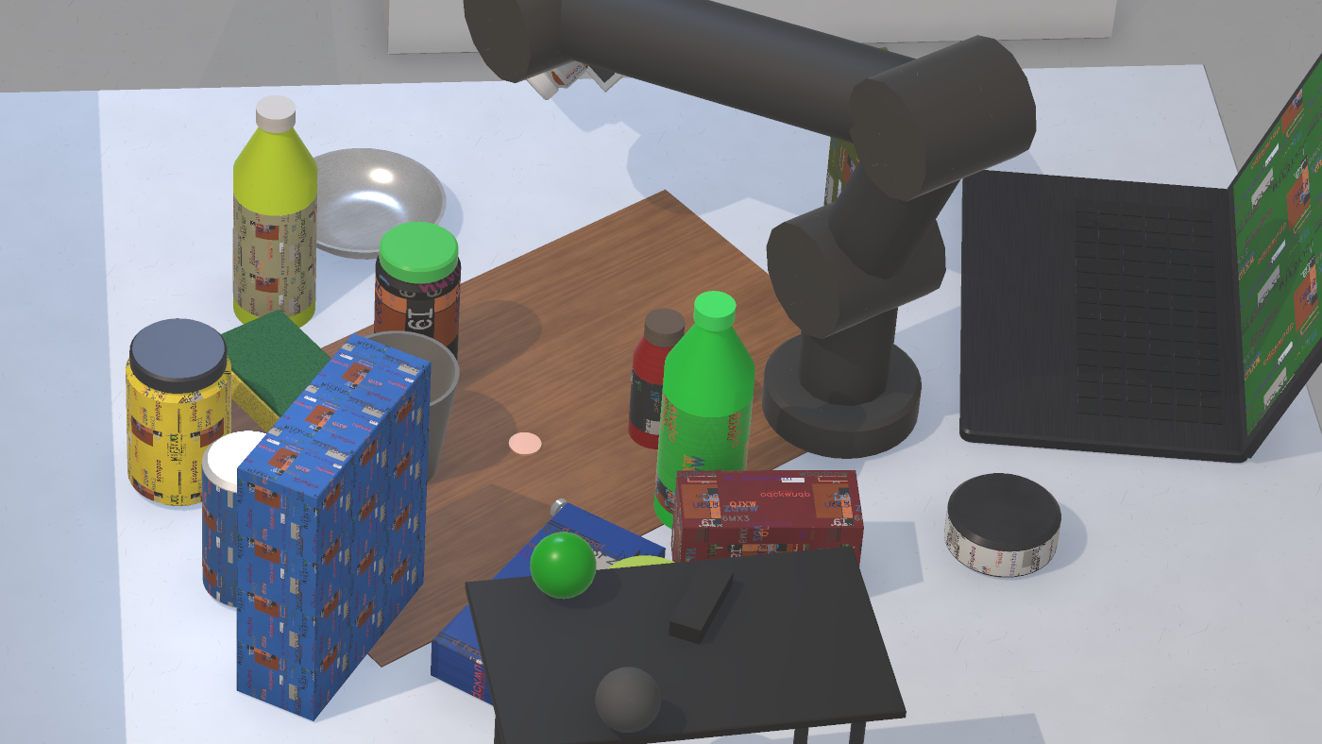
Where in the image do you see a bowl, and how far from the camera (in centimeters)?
[371,199], 391.6 centimeters

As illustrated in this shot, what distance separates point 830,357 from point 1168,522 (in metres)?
0.284

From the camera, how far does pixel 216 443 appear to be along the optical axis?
3508 millimetres

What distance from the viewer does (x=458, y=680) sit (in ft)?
11.482

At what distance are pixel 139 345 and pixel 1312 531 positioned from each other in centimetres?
89.1

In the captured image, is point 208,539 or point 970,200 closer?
point 208,539

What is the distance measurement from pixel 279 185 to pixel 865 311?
0.456 metres

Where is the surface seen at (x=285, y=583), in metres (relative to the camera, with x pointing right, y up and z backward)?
(-0.261, -0.147, -3.399)

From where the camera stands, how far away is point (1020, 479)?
366.1 cm

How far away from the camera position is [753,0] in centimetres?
538.4

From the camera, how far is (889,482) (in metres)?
3.702

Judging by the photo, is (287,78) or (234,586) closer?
(234,586)

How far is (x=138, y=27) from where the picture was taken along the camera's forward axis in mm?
5392

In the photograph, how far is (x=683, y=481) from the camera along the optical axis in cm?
357.7

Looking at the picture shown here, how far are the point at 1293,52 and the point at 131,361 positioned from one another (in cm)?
223.1

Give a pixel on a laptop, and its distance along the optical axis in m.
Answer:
[1145, 303], 3.861 m

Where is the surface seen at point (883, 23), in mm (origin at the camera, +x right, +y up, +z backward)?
(247, 387, -5425)

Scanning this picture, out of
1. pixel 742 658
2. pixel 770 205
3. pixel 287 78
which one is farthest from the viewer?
pixel 287 78

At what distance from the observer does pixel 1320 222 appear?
12.308ft
